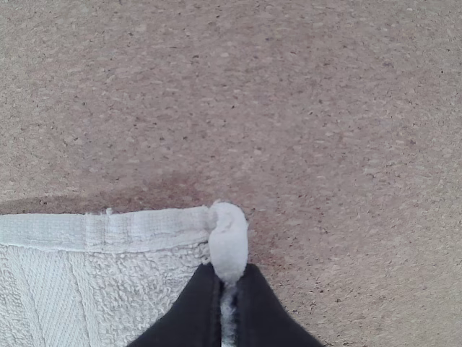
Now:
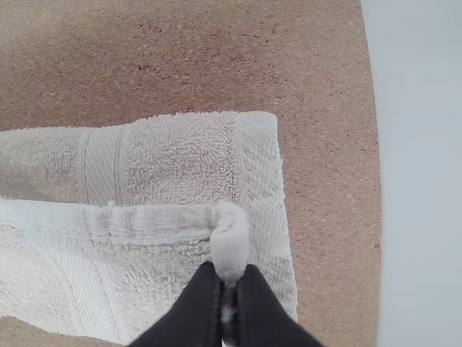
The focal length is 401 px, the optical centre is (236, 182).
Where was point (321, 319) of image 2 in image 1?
out of view
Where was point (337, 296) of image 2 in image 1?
out of view
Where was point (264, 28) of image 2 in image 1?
[364, 326]
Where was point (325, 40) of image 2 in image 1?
[453, 318]
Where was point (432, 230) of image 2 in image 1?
out of view
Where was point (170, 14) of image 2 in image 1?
hidden
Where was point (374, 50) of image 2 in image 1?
out of view
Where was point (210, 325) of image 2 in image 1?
on the gripper
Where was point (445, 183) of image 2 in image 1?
out of view
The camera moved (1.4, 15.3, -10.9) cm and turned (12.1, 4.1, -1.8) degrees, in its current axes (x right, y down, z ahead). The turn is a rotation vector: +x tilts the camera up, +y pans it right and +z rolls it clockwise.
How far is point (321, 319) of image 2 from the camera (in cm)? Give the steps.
Same point in image 1: out of view, so can't triangulate
Estimated depth ≈ 20.2 cm
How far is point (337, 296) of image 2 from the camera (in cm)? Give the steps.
Same point in image 1: out of view, so can't triangulate
Estimated depth ≈ 20.4 cm
